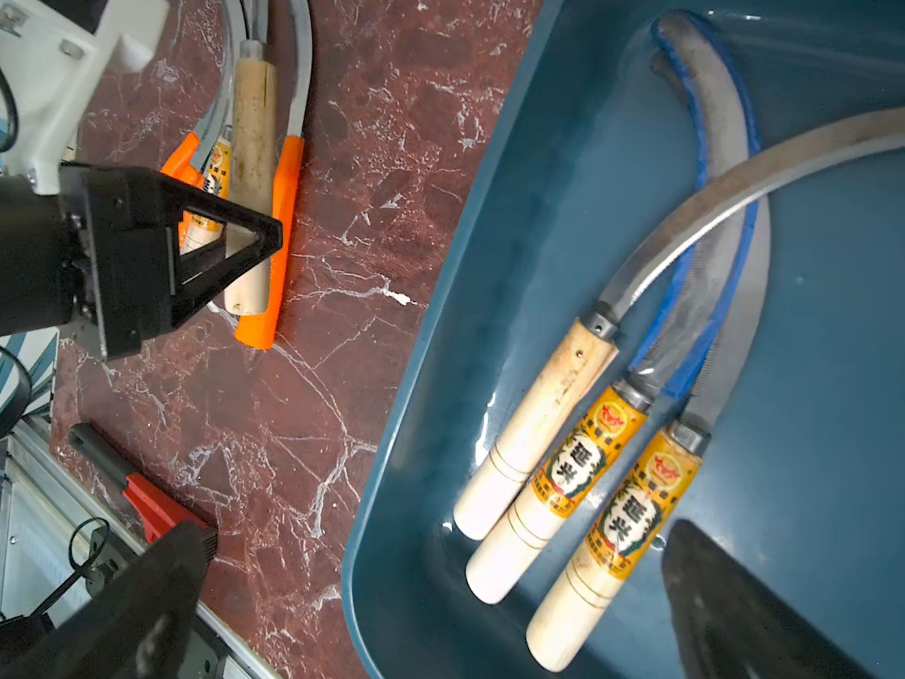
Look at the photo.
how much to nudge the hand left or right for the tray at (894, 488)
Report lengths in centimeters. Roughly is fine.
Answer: Right: 18 centimeters.
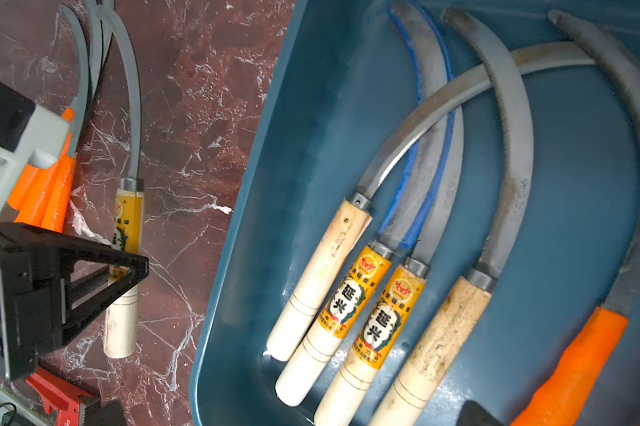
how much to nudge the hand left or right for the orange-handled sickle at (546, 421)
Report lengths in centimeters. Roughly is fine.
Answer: Right: 15 centimeters.
